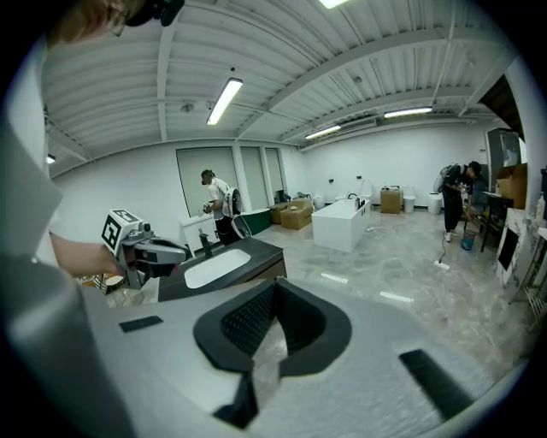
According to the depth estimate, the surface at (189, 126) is seven feet from the camera.
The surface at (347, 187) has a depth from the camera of fifteen feet.
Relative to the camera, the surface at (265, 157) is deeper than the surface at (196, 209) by four feet.
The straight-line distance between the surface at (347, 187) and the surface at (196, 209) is sixteen feet.
